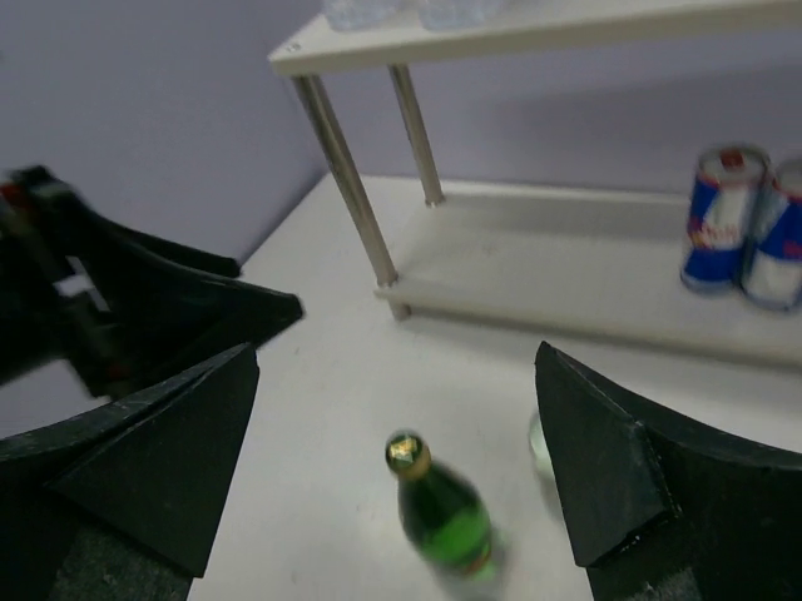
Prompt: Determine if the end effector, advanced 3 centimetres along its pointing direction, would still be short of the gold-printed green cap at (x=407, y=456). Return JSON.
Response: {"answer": true}

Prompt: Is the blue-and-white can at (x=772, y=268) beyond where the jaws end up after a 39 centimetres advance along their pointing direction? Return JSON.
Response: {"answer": false}

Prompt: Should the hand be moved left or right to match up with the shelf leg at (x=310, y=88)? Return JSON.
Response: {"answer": "left"}

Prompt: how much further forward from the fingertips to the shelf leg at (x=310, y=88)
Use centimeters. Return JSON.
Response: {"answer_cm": 33.5}

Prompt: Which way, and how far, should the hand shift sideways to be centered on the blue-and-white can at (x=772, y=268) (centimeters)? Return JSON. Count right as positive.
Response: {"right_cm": 30.7}

